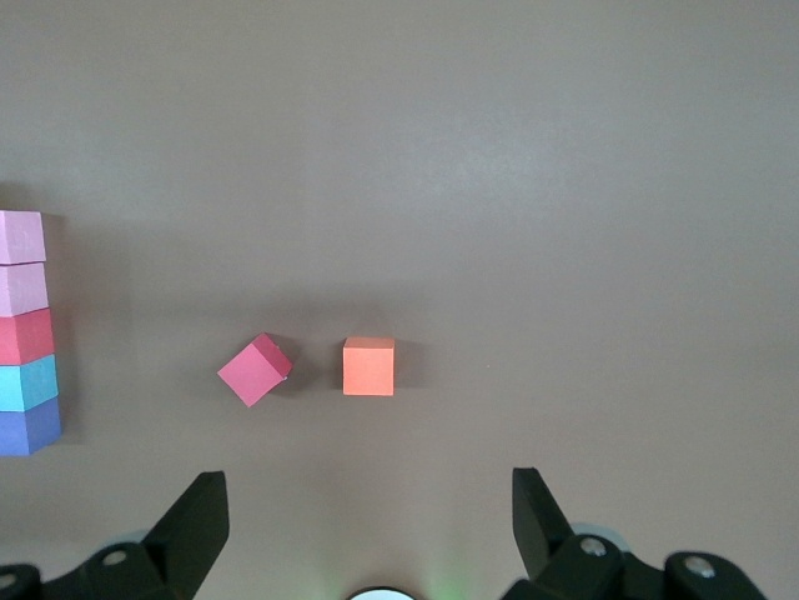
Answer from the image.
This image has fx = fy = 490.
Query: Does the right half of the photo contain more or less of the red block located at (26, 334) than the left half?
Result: less
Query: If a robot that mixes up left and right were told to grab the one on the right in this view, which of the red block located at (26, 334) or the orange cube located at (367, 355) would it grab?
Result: the red block
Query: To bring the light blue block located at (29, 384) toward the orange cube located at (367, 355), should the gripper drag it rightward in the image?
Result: yes
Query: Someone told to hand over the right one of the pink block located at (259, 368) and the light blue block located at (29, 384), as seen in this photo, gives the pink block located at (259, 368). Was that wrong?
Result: no
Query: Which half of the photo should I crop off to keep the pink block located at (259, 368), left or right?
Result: right
